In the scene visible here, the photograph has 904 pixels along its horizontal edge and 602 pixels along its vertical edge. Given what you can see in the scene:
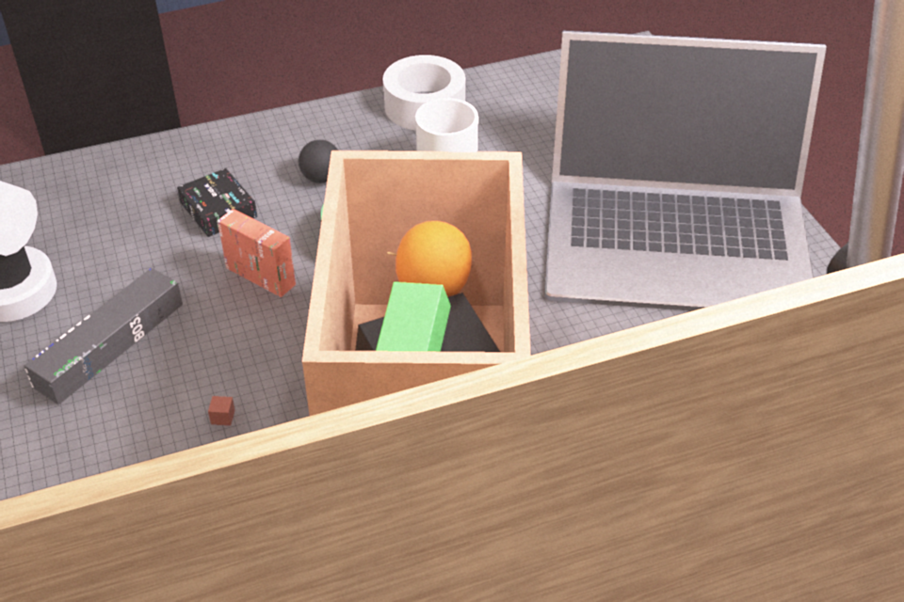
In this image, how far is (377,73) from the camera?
3.355 meters

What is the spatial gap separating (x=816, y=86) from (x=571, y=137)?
307 mm

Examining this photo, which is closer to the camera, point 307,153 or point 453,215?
point 453,215

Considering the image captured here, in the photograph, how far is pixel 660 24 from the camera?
3.536 metres

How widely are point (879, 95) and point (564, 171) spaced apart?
1.843 ft

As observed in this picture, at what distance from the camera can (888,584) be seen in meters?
1.176

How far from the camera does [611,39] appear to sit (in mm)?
1451

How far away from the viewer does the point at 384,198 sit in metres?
1.274

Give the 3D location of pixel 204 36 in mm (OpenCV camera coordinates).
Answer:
(-732, -785, 3494)

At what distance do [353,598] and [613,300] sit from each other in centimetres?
63.3

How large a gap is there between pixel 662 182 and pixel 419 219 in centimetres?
38.8

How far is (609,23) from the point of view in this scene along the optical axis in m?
3.539

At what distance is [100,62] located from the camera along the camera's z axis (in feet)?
9.646

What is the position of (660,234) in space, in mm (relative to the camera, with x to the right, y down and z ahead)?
(258, -82, 1461)

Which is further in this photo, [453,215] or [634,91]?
[634,91]

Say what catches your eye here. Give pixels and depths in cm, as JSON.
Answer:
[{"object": "cube", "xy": [221, 410], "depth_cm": 125.0}, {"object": "box", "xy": [215, 199], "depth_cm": 148.6}]

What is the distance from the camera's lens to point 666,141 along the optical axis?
1498 mm

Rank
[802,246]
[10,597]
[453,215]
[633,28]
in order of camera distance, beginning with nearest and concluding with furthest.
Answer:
1. [10,597]
2. [453,215]
3. [802,246]
4. [633,28]
